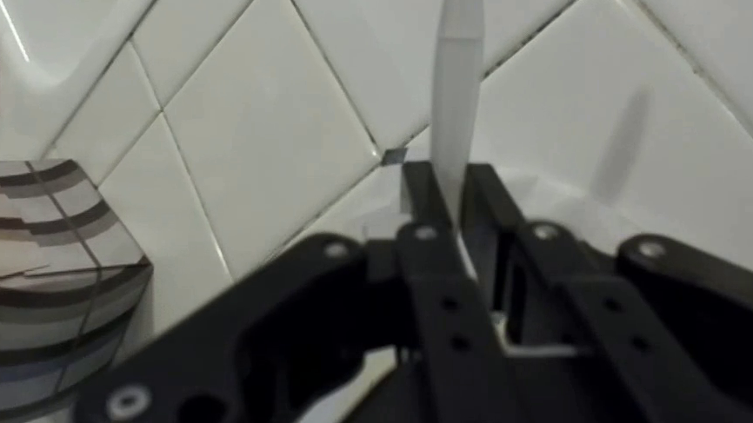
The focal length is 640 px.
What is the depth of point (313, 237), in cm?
12.4
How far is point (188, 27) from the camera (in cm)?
35.9
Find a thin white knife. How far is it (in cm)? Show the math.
Location: (460, 40)
Opposite edges: (433, 82), (478, 87)
Size in pixels = √((478 − 433)² + (87 − 82)²) = 45 px
Real size ≈ 1.2 cm
Distance from the camera = focal length × real size ÷ size in pixels = 640 × 1.2 ÷ 45 = 17.1 cm
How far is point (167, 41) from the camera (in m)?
0.371
